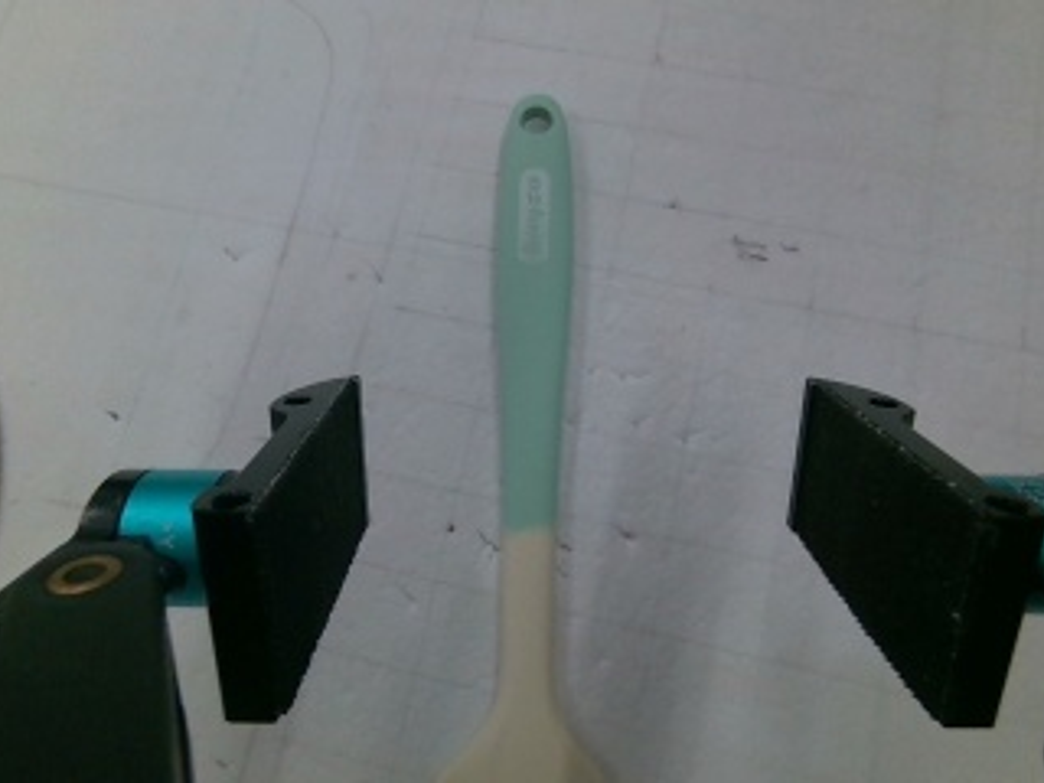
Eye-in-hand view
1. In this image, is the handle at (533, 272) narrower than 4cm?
yes
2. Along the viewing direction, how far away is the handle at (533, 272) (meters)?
0.168m
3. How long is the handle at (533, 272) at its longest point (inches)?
4.2in
